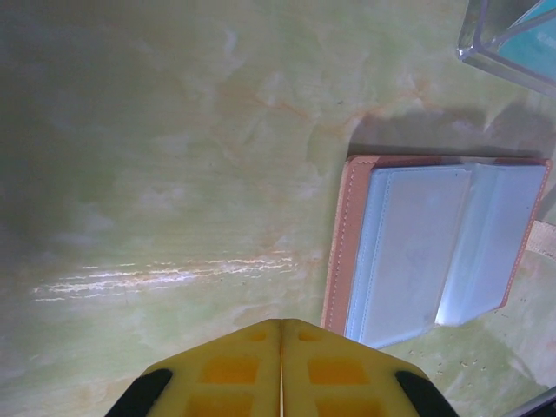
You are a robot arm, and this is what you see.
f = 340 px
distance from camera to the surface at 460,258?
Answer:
0.182 metres
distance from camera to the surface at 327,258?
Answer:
0.155 metres
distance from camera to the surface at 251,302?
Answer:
0.143 metres
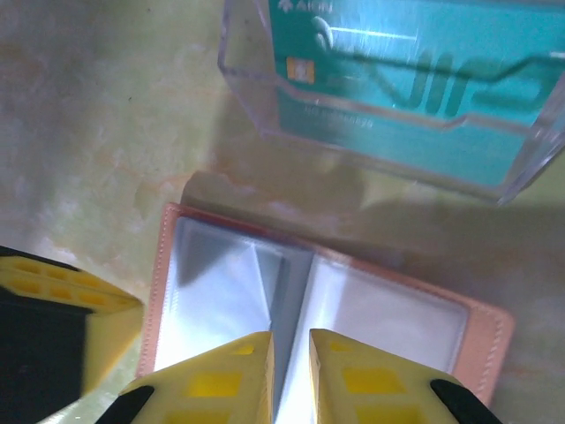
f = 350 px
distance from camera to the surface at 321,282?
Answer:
0.141 metres
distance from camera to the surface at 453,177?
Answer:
0.126 metres
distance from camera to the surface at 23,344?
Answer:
0.115 metres
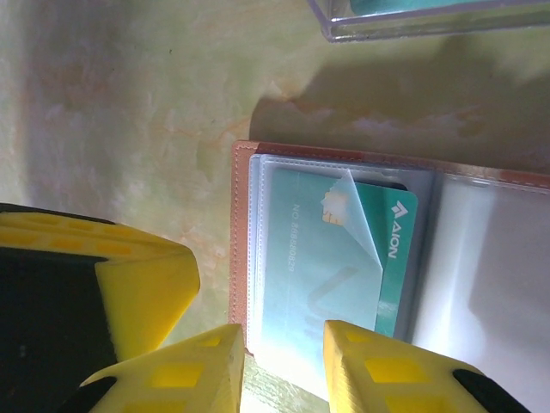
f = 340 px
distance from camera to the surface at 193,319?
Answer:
0.196 metres
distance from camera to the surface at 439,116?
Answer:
0.106 metres
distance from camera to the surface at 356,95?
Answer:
0.119 metres
